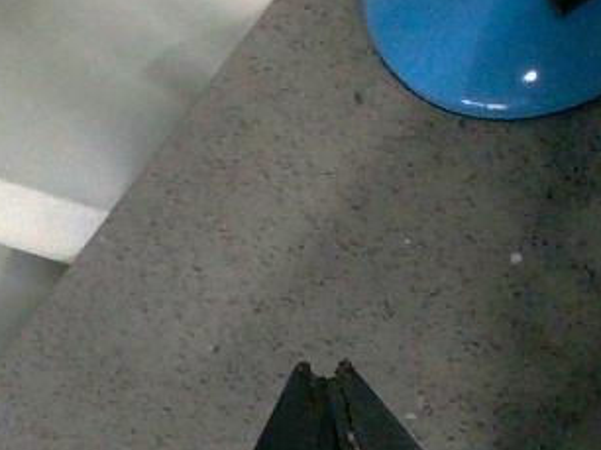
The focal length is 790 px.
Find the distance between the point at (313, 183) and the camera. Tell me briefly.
It's roughly 0.361 m from the lens.

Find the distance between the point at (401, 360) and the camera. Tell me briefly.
It's roughly 0.321 m from the lens.

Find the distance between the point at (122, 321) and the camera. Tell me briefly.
It's roughly 0.388 m from the lens.

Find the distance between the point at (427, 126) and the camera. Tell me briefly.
It's roughly 0.345 m from the lens.

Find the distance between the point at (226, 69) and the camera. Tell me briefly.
It's roughly 0.400 m from the lens.

